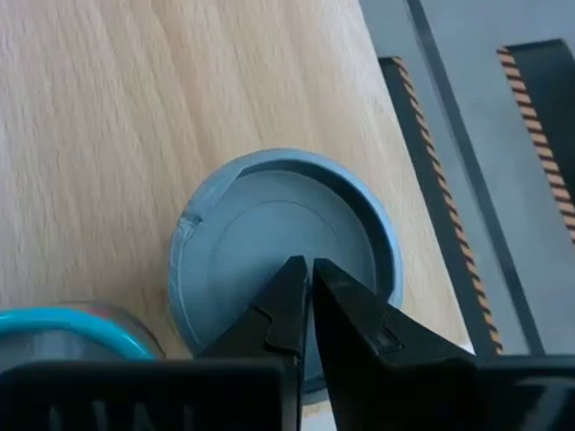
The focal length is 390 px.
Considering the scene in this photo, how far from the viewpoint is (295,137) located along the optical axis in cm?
16.9

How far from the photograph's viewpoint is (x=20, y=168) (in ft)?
0.429

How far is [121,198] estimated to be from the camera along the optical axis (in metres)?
0.140

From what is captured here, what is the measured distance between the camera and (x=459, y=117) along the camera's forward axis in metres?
1.545

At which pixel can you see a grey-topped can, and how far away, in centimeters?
[279,256], 10.8 centimeters

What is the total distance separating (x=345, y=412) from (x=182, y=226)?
0.184ft

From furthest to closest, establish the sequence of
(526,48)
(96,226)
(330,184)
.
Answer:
(526,48)
(96,226)
(330,184)

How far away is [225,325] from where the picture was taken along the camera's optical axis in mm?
102

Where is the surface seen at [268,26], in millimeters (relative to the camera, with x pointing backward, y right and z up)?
(-176, -8, 84)

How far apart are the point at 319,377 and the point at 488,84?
1.844 meters

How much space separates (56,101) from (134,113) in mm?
26

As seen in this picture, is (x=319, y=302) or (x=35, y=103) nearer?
(x=319, y=302)

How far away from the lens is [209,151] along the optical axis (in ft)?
0.508

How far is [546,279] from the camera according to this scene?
1521mm

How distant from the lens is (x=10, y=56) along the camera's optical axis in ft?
0.447

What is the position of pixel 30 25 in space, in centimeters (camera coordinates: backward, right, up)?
(-14.0, -9.2, 6.8)

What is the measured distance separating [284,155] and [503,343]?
1.564 m

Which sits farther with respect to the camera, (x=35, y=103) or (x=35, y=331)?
(x=35, y=103)
